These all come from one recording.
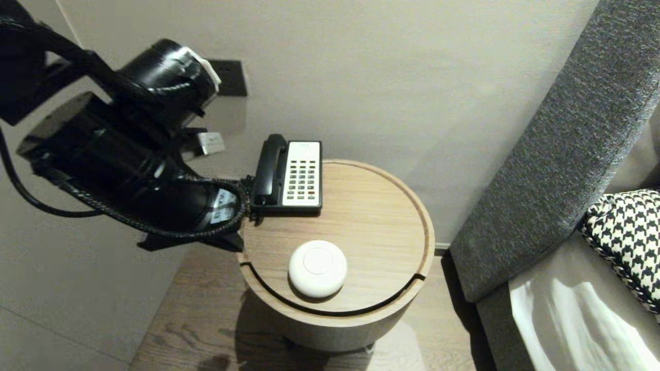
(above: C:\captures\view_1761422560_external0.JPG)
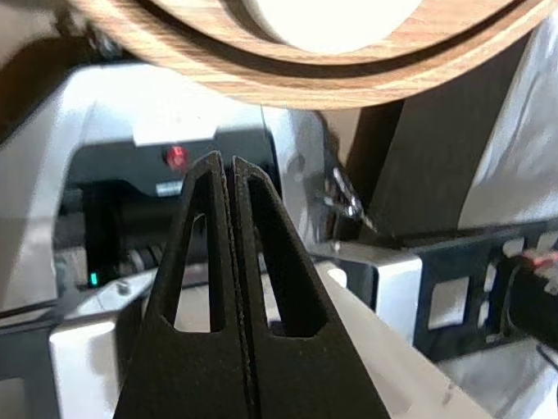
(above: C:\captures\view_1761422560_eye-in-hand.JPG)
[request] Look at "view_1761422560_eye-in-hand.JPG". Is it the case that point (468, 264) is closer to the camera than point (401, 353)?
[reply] No.
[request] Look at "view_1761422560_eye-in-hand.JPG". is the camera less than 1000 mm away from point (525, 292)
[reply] Yes.
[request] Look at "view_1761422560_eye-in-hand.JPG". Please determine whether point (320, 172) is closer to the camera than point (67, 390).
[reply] No.
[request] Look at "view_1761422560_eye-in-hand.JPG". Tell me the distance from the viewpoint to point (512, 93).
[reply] Approx. 668 mm.
